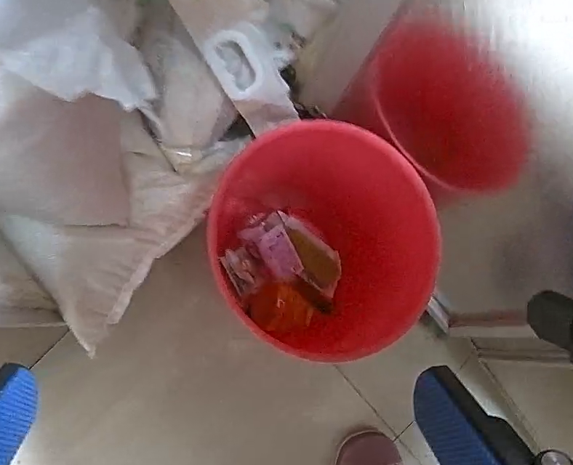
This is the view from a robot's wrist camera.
In terms of distance to the camera, between pixel (451,139) and pixel (326,304) the larger belongs to pixel (326,304).
Relative to the camera, pixel (398,440) sits at a depth of 63.8 centimeters.
Seen from the camera, pixel (174,237) lies at a depth of 47.8 centimeters.
The straight-line distance between pixel (326,304) and pixel (376,385) is 17.8 centimeters.
Pixel (182,143) appears at a camera distance of 46.1 centimeters.
The camera sees pixel (376,385) at a depth of 63.5 centimeters.
